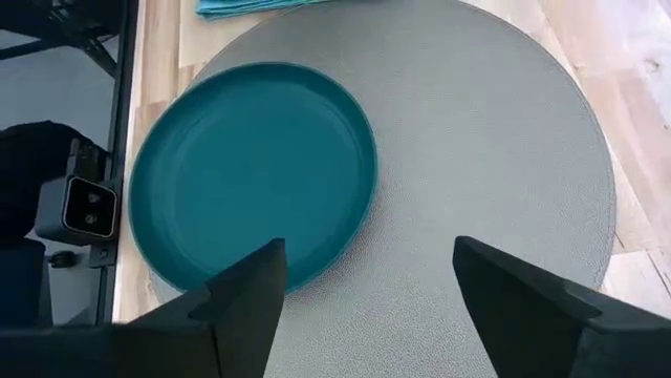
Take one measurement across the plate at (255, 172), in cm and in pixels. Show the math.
Real size ≈ 19.8 cm
Opposite edges: (132, 174), (376, 177)
Size in the image = sqrt((376 - 132)^2 + (177 - 174)^2) = 244 px
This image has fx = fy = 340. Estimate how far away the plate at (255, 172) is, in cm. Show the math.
Depth = focal length * real size / size in the image = 340 * 19.8 / 244 = 27.6 cm
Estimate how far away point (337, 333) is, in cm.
24.2
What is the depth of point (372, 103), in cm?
30.1
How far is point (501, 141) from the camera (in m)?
0.27
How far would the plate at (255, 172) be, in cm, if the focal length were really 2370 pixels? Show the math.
Depth = focal length * real size / size in the image = 2370 * 19.8 / 244 = 192.3 cm
